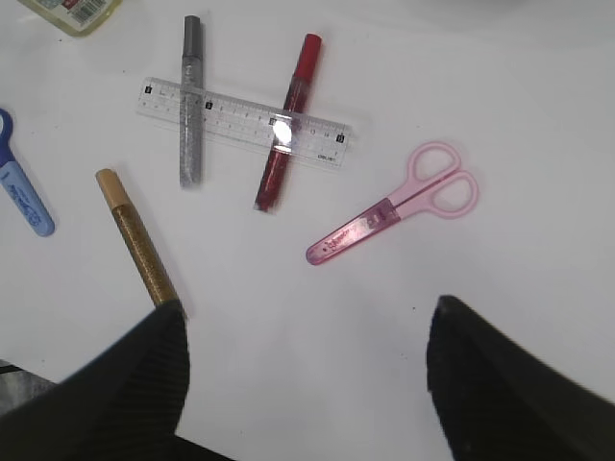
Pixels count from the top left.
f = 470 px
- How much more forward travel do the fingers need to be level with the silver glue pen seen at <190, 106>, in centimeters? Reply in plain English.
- Along where the gripper points, the separation between its tips and the silver glue pen seen at <190, 106> is 24.8 centimeters.
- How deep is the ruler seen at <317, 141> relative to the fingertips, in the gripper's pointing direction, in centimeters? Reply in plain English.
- The ruler seen at <317, 141> lies ahead of the gripper tips, along the gripper axis, by 21.4 centimeters.
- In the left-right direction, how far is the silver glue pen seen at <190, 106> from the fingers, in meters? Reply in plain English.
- The TCP must translate sideways to align with the silver glue pen seen at <190, 106>, by 0.078 meters to the left.
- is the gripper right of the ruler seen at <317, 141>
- No
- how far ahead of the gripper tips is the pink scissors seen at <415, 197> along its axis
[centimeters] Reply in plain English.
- Along where the gripper points, the separation between its tips and the pink scissors seen at <415, 197> is 19.1 centimeters.
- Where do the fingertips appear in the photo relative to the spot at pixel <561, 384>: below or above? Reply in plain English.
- The fingertips appear above the spot at pixel <561, 384> in the photo.
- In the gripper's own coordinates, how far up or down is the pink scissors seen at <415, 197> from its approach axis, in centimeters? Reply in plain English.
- In the tool frame, the vertical correction needed to align with the pink scissors seen at <415, 197> is 4.9 centimeters down.
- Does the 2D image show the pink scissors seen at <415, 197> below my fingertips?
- No.
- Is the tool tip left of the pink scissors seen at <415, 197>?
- Yes
